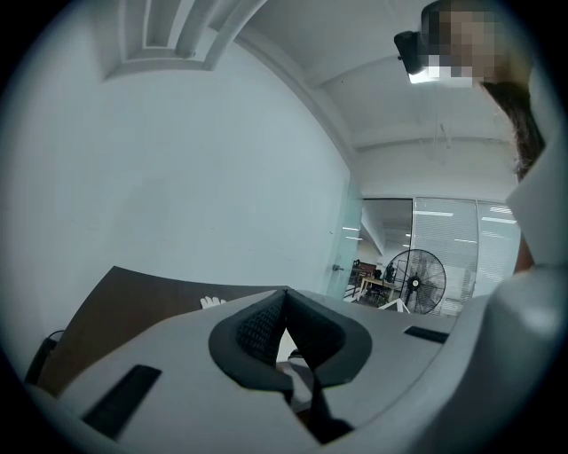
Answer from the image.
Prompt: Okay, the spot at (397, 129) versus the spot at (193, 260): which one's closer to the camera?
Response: The spot at (193, 260)

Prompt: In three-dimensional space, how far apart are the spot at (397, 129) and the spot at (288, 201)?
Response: Approx. 3.07 metres

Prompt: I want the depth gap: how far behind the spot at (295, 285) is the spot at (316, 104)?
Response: Approx. 0.39 metres

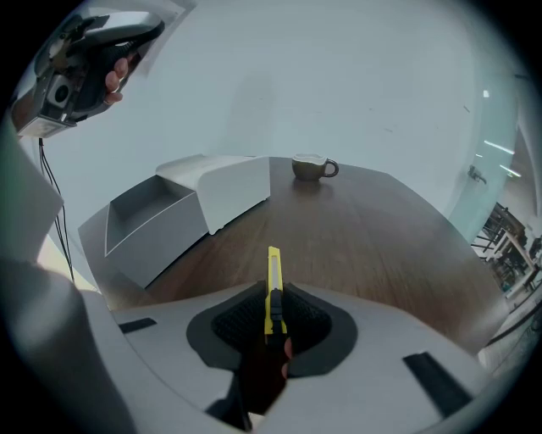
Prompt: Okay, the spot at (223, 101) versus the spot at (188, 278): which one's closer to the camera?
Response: The spot at (188, 278)

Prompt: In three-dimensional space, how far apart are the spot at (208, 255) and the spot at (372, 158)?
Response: Approx. 0.88 metres

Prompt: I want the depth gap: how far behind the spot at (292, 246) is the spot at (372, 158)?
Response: Approx. 0.43 metres

